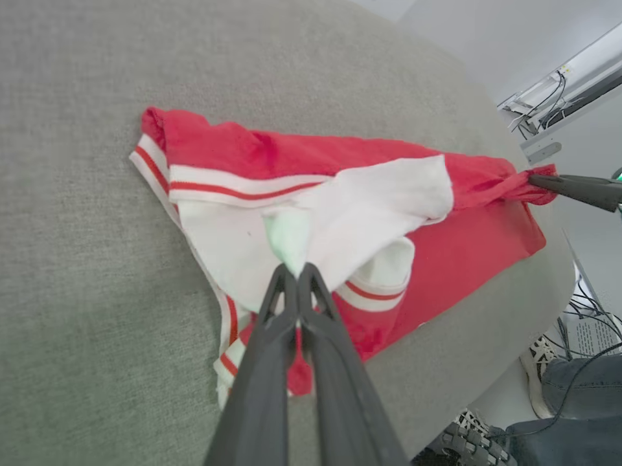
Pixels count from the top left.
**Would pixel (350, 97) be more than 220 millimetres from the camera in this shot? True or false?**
true

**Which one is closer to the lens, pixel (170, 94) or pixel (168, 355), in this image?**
pixel (168, 355)

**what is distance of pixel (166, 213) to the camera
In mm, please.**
175 millimetres

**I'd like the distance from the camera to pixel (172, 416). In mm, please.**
151 millimetres

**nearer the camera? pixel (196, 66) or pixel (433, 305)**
pixel (196, 66)

